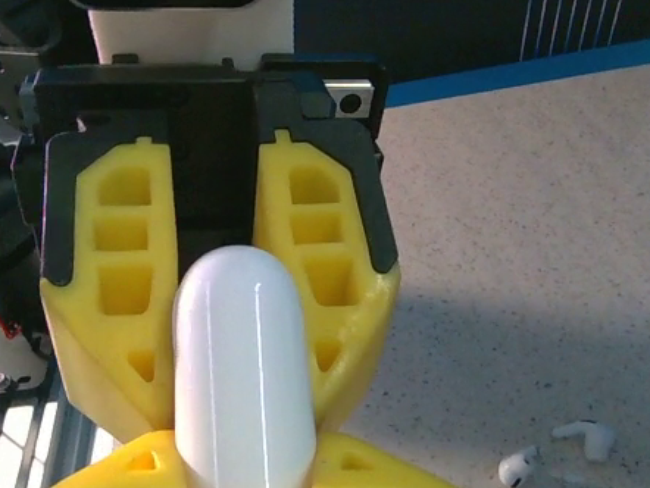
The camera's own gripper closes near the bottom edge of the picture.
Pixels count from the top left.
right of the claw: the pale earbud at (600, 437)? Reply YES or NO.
YES.

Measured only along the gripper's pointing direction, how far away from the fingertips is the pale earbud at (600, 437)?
Close to 185 mm.

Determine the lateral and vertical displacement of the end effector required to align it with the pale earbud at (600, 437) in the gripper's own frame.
You'd move 204 mm to the right and 170 mm down.

